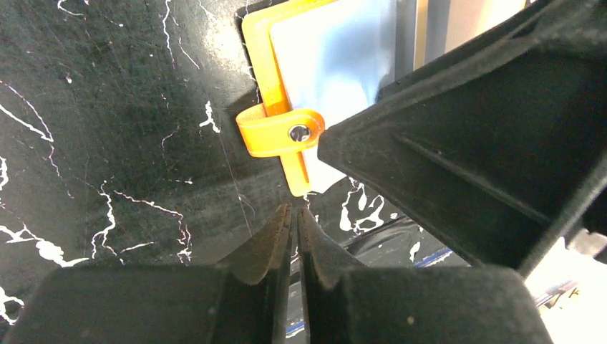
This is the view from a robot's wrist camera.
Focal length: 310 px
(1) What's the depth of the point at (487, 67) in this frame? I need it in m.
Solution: ~0.073 meters
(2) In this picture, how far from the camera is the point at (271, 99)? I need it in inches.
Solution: ~5.7 inches
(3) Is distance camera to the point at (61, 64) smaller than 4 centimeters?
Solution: No
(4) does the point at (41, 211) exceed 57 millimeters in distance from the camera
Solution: Yes
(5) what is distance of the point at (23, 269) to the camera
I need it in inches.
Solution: ~5.8 inches
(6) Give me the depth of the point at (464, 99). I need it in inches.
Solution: ~3.3 inches
